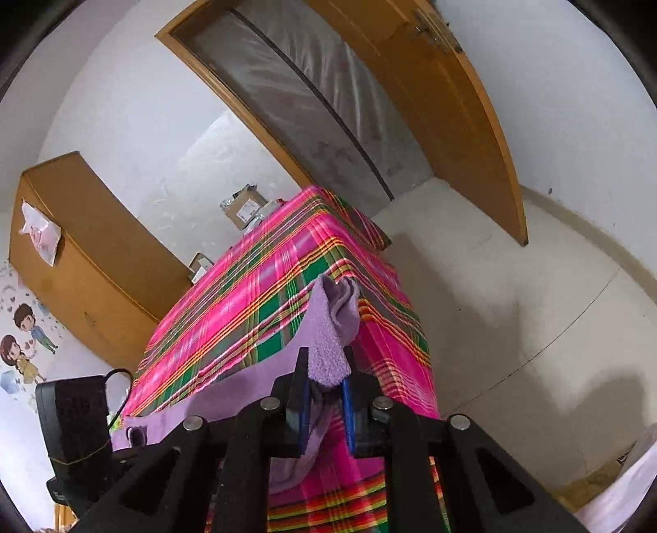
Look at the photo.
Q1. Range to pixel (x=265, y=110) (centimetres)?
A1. 130.0 centimetres

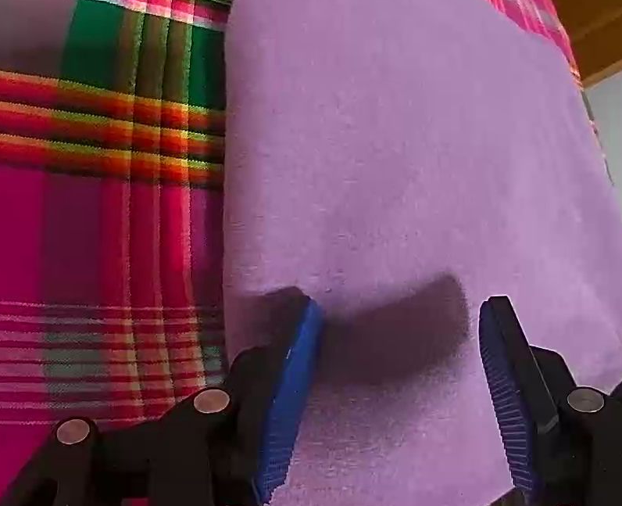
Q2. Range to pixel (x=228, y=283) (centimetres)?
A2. 13.3 centimetres

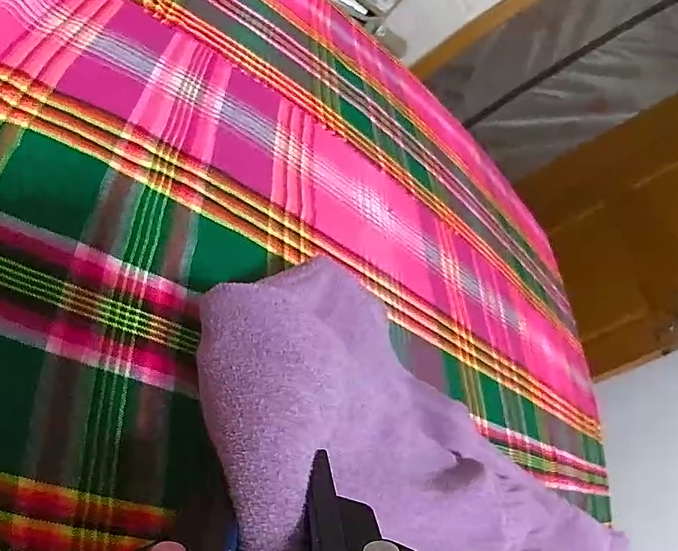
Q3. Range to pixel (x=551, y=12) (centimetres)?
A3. 137.5 centimetres

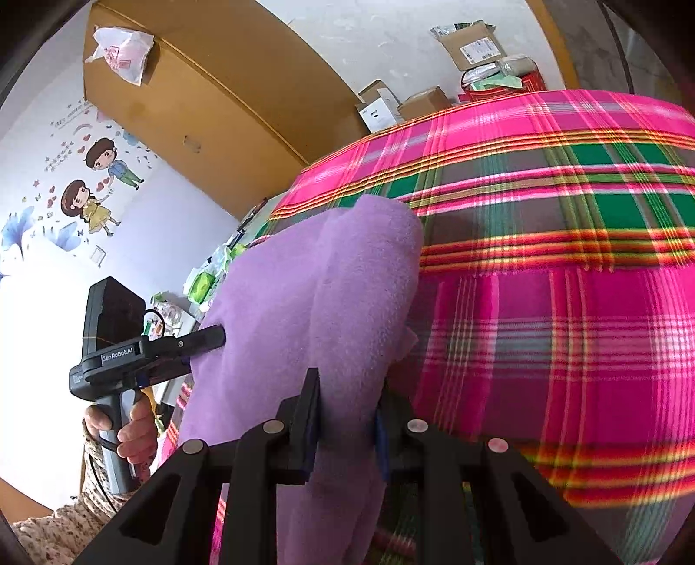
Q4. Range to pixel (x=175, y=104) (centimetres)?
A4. 68.3 centimetres

